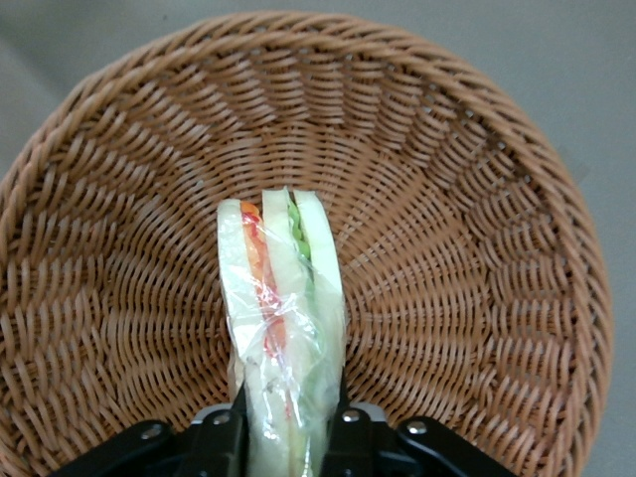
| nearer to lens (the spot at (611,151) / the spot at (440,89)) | The spot at (440,89). |
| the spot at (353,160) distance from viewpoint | 21.6 cm. |
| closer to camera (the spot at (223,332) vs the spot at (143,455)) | The spot at (143,455). |
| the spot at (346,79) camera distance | 18.9 cm. |
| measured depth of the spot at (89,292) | 21.4 cm. |
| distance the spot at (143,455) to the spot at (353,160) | 16.7 cm. |
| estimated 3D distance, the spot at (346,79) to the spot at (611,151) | 17.1 cm. |
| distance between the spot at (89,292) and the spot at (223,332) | 7.7 cm. |
